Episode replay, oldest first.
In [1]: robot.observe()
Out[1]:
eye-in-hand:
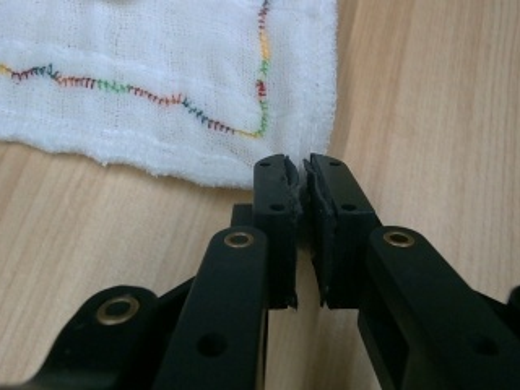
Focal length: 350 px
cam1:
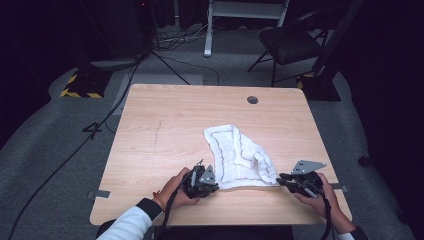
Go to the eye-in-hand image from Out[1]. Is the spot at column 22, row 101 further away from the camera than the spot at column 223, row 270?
Yes
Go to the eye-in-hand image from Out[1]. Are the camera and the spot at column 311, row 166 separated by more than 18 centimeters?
No
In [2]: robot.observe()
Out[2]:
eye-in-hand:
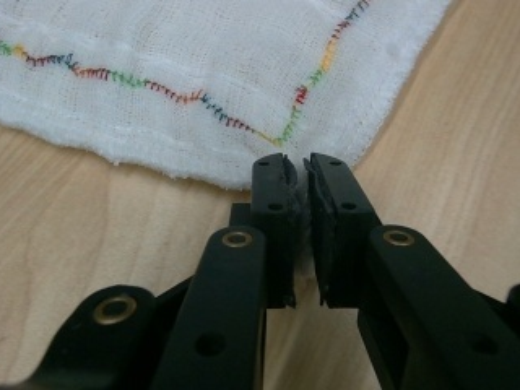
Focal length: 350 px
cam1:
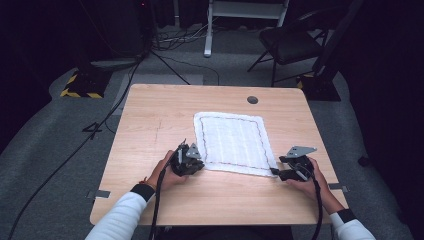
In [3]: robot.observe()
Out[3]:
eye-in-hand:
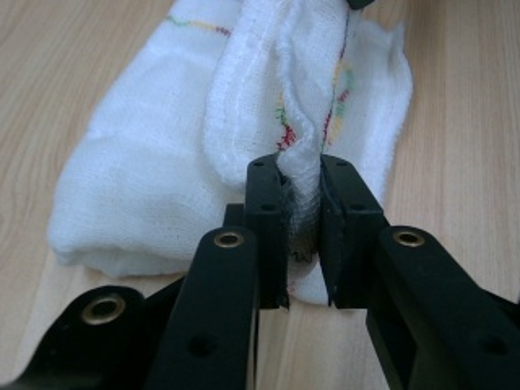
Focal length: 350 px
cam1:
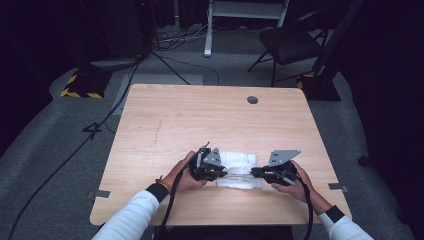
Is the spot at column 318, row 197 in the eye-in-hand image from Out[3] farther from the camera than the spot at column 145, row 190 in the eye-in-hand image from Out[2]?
No
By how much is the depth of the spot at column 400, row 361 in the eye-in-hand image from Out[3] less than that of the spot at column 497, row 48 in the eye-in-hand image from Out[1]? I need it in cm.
6.7 centimeters
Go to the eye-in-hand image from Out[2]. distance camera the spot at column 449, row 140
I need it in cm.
11.7 centimeters
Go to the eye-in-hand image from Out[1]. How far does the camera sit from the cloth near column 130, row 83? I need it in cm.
11.8 centimeters
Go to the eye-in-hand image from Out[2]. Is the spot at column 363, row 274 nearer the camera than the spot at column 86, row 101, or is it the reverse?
The spot at column 363, row 274
